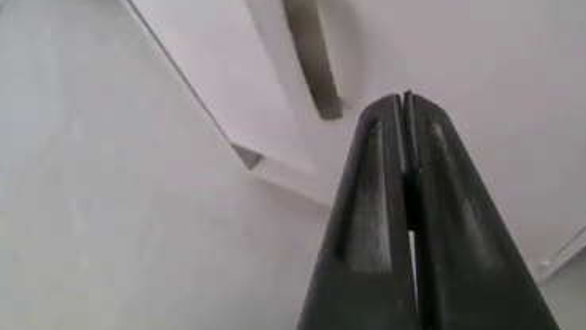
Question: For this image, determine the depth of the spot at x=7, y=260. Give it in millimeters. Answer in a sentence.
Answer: From the lens, the spot at x=7, y=260 is about 976 millimeters away.

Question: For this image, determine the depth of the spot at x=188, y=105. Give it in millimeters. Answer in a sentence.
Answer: From the lens, the spot at x=188, y=105 is about 1028 millimeters away.

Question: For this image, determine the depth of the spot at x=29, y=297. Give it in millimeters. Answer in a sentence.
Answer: From the lens, the spot at x=29, y=297 is about 949 millimeters away.

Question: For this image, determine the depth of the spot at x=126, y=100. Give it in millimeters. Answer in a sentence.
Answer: From the lens, the spot at x=126, y=100 is about 1070 millimeters away.

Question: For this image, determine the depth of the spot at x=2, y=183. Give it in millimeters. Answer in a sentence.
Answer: From the lens, the spot at x=2, y=183 is about 1048 millimeters away.

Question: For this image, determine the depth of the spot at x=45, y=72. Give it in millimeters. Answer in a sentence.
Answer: From the lens, the spot at x=45, y=72 is about 1153 millimeters away.

